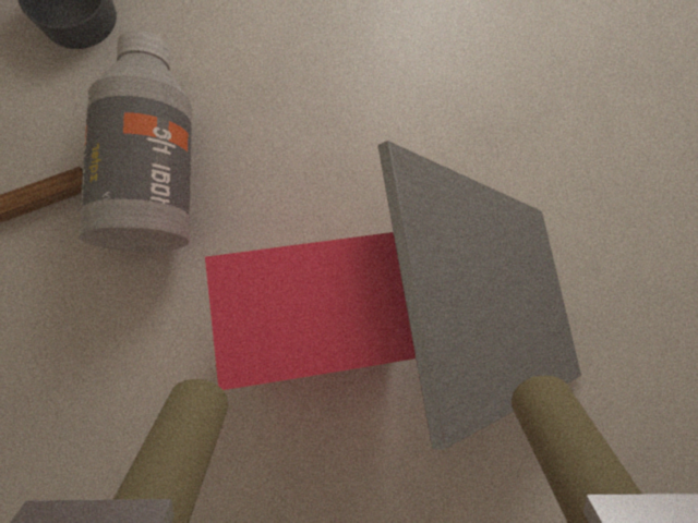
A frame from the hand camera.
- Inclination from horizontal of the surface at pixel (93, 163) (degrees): 35
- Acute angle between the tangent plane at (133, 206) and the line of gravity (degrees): 76
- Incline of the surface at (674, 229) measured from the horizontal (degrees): 0
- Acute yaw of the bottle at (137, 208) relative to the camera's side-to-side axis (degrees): 88
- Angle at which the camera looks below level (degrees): 77
